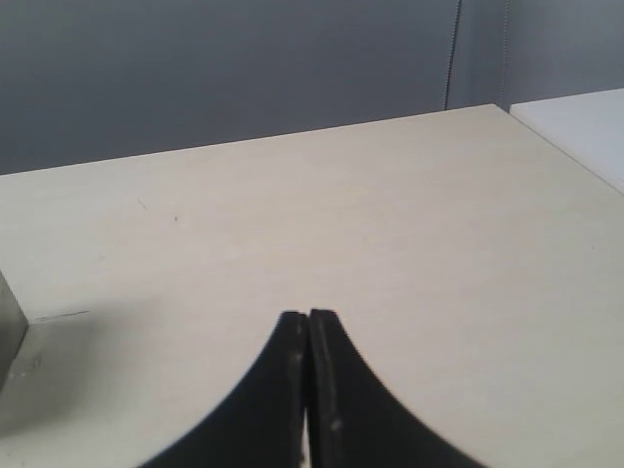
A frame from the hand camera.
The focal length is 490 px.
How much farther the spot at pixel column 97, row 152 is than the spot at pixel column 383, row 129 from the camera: 252 millimetres.
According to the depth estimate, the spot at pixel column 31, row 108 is 853 millimetres from the camera.
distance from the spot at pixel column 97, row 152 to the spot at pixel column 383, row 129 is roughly 559 millimetres
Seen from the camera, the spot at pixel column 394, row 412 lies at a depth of 76 millimetres.
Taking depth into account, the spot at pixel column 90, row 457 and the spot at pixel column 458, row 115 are 588 millimetres apart.
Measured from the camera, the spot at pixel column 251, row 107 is 912 millimetres away.
